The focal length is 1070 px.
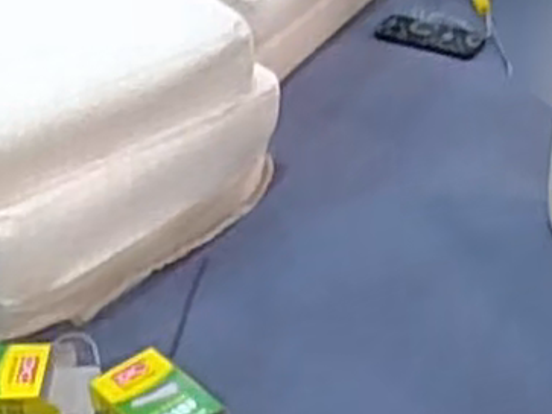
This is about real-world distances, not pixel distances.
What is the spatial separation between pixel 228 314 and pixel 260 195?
0.23 meters

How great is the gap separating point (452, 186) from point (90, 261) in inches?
18.43

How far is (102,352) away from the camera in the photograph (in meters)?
1.06

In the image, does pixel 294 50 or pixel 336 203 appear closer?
pixel 336 203

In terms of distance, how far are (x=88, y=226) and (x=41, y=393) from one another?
6.58 inches

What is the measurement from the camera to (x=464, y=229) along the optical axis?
1.23 metres

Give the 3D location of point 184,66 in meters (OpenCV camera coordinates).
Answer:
(-0.093, -0.143, 1.108)

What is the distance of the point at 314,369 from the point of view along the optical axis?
103.9cm

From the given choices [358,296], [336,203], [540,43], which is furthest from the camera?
[540,43]

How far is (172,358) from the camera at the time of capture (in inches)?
41.30

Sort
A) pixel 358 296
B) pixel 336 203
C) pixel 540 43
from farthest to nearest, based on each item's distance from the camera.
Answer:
pixel 540 43, pixel 336 203, pixel 358 296

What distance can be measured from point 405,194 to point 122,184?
38.4cm

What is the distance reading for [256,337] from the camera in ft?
3.53

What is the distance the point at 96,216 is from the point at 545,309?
1.542 feet

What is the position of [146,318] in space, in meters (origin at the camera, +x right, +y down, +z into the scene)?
(-0.134, 0.116, 1.104)

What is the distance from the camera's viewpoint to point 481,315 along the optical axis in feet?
3.60

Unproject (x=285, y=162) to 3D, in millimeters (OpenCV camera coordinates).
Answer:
(12, -56, 1345)

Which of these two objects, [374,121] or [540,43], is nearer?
[374,121]

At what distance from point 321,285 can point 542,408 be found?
280 millimetres

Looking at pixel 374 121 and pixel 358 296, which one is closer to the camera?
pixel 358 296

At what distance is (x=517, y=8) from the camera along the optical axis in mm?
1663

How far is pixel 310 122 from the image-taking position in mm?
1403

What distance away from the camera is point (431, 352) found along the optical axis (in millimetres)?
1057
